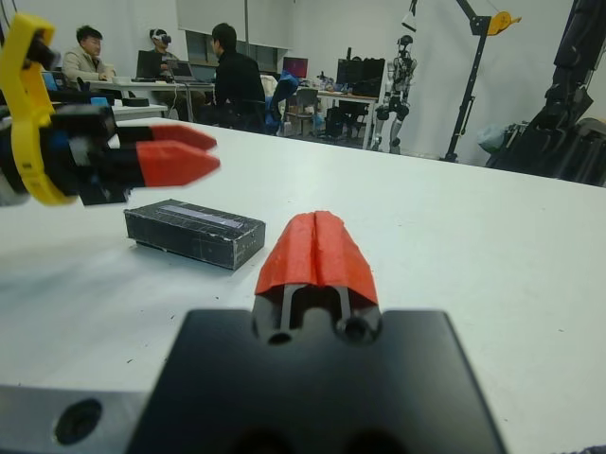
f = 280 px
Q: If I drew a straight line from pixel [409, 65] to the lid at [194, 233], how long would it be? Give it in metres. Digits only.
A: 2.54
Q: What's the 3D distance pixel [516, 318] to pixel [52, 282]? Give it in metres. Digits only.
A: 0.35
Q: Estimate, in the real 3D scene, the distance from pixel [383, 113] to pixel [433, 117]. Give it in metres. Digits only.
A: 0.61
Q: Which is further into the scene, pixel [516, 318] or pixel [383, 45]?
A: pixel [383, 45]
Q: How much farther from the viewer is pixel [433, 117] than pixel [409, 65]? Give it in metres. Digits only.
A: 0.48
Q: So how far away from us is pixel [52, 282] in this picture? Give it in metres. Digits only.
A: 0.21
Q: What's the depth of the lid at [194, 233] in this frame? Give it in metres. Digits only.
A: 0.23
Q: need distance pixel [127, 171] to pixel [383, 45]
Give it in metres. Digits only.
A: 3.49
